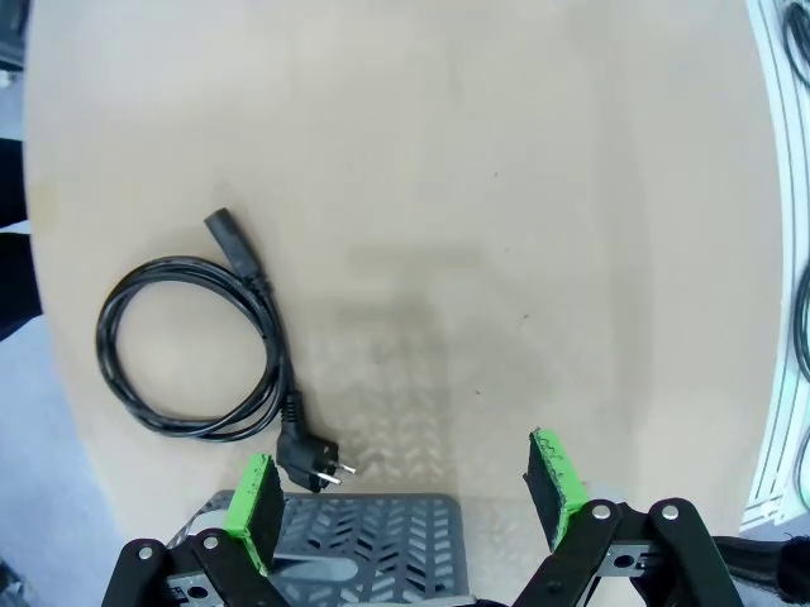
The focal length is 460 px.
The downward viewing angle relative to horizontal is 78°.
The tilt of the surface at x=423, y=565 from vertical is 3°.
